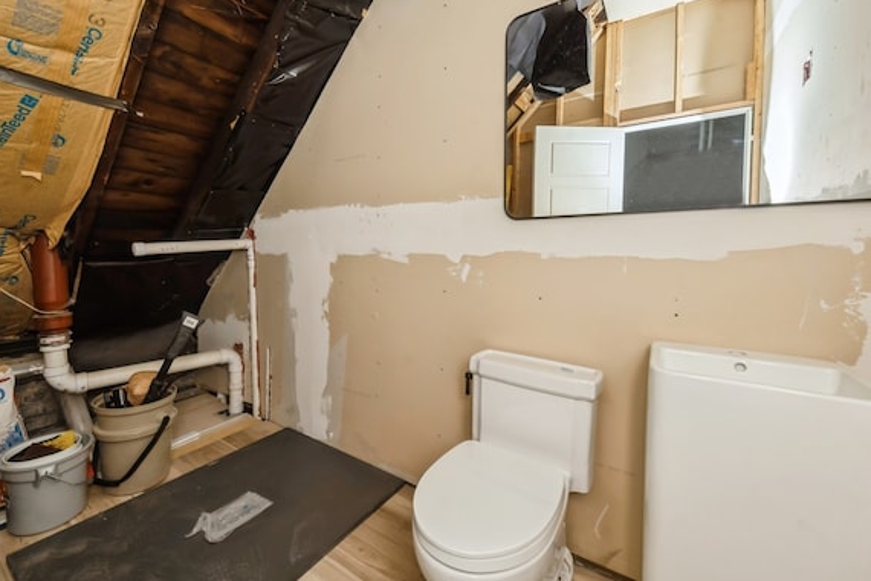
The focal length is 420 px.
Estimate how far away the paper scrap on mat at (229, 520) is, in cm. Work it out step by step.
Edges: (185, 537), (253, 491)
True span ≈ 31.9 cm
Apparent span = √((253 − 185)² + (537 − 491)²) = 82 px
Distance from the camera = focal length × true span ÷ apparent span = 420 × 31.9 ÷ 82 = 163.4 cm
